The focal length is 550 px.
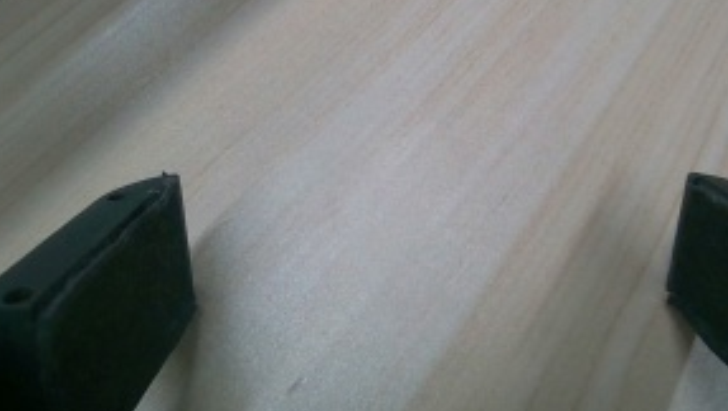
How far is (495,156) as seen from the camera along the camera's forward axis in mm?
113

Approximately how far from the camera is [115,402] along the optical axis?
0.069 metres

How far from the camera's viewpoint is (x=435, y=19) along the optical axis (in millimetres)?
128

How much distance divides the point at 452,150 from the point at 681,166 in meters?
0.047

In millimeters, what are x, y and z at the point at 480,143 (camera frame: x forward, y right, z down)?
(115, 25, -13)

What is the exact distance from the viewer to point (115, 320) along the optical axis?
68 mm

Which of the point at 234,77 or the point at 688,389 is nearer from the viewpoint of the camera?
the point at 688,389

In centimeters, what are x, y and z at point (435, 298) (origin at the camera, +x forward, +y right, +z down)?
(10.2, 1.3, 1.7)

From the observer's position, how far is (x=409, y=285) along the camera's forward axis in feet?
0.338

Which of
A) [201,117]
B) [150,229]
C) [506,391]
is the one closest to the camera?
[150,229]

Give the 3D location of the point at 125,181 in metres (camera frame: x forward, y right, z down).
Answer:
(0.112, -0.048, -0.005)

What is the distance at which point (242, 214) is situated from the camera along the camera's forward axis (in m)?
0.109

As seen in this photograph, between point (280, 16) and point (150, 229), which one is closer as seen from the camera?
point (150, 229)

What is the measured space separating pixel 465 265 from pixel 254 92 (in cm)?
5.8

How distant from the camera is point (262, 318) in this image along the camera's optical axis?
101 mm

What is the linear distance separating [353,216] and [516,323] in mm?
36

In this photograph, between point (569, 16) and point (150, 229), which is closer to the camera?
point (150, 229)

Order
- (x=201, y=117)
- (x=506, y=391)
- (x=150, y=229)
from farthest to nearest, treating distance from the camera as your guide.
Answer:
1. (x=201, y=117)
2. (x=506, y=391)
3. (x=150, y=229)

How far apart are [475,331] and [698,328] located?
0.121 ft

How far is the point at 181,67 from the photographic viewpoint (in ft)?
0.403

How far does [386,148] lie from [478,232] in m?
0.025

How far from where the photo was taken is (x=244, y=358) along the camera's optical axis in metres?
0.099

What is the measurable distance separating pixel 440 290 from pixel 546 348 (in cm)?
2.1
